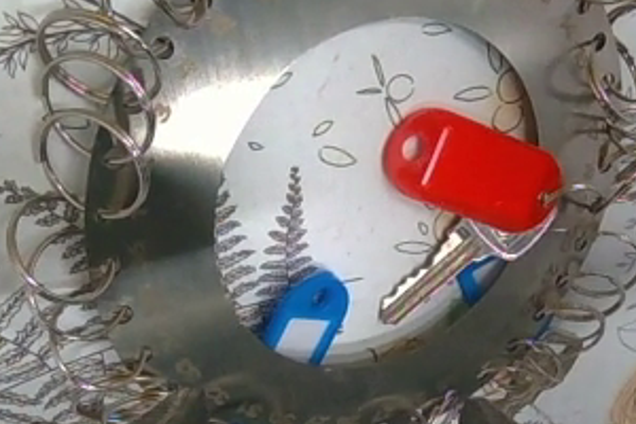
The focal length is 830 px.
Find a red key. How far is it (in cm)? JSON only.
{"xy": [446, 160], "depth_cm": 19.5}
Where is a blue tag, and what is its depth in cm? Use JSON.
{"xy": [304, 325], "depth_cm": 20.5}
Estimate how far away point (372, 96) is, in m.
0.18
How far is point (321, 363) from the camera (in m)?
0.22
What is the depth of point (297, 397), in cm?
20.9
